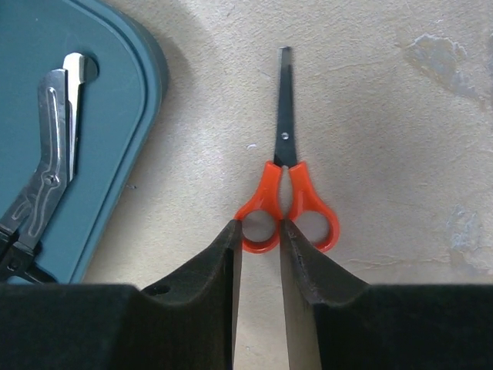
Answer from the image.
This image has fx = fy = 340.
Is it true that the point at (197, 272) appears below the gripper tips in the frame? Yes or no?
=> Yes.
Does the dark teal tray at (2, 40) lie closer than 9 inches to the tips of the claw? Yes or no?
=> Yes.
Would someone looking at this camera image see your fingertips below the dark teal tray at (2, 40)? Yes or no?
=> Yes.
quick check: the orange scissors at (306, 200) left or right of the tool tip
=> Confirmed: right.
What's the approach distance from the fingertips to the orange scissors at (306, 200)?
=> That'd be 0.3 inches.
